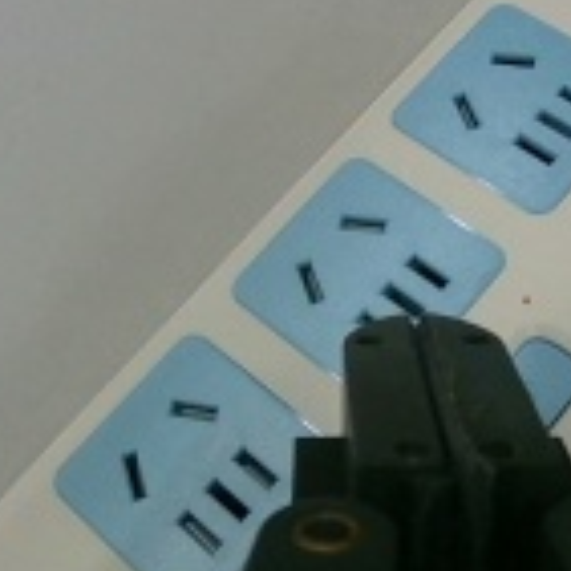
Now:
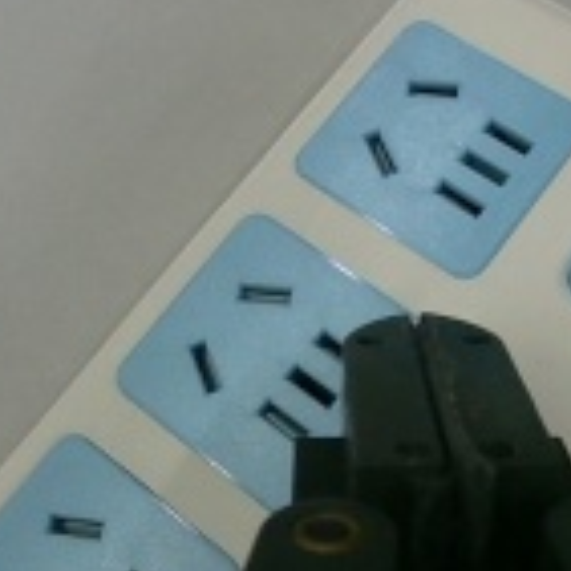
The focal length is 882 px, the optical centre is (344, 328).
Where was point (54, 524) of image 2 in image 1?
[175, 408]
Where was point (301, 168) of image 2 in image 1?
[397, 121]
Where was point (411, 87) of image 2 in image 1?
[493, 58]
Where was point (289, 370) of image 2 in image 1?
[384, 286]
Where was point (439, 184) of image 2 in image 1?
[517, 137]
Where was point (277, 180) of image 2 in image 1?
[376, 130]
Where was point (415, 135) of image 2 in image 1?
[496, 97]
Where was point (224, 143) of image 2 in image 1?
[320, 117]
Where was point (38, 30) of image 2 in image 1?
[157, 19]
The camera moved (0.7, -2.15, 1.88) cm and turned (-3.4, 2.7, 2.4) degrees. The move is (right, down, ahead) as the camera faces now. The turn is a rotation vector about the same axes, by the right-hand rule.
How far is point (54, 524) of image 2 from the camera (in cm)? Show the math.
Same point in image 1: (175, 408)
Lens distortion: small
Without the rotation = (175, 408) rotated by (3.4, -2.7, -2.4) degrees = (135, 364)
Parallax in y = 364 − 524 = -160 px
Pixels from centre = 364 − 328 = 36 px
Depth = (focal length × move down − pixels from centre × move ahead) ÷ parallax = (882 × (-2.15) − 36 × 1.88) ÷ (-160) = (-1896.3 − 67.68) ÷ (-160) = -1963.98 ÷ (-160) = 12.3 cm
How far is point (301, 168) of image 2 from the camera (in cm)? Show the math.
Same point in image 1: (397, 121)
Lens distortion: small
Without the rotation = (397, 121) rotated by (3.4, -2.7, -2.4) degrees = (346, 64)
Parallax in y = 64 − 168 = -104 px
Pixels from centre = 64 − 328 = -264 px
Depth = (focal length × move down − pixels from centre × move ahead) ÷ parallax = (882 × (-2.15) − (-264) × 1.88) ÷ (-104) = (-1896.3 − (-496.32)) ÷ (-104) = -1399.98 ÷ (-104) = 13.5 cm
